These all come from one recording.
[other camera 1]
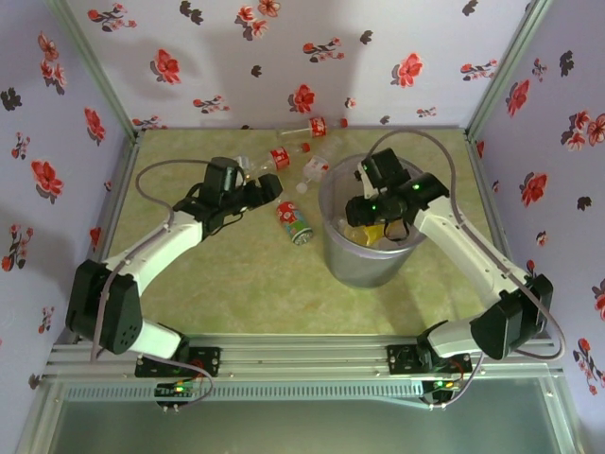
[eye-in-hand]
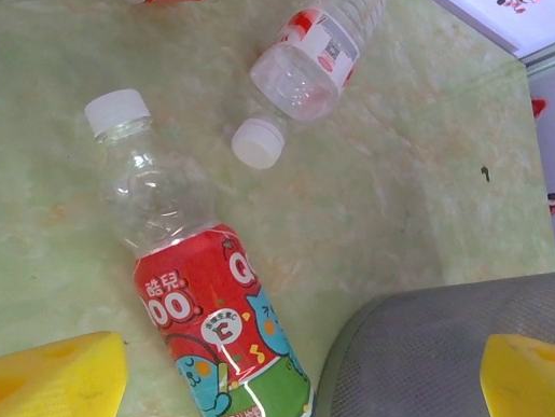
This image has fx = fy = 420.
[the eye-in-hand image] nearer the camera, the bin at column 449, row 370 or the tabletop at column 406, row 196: the bin
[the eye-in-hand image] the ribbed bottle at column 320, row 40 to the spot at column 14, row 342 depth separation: 0.081 m
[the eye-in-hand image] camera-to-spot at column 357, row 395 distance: 0.279 m
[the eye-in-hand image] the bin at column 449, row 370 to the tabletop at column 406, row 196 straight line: 0.213 m
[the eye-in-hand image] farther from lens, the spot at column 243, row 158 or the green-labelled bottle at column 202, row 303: the spot at column 243, row 158
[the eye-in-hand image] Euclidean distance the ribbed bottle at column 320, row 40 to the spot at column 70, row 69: 0.162 m
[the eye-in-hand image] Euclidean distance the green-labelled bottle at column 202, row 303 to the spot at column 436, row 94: 0.404 m
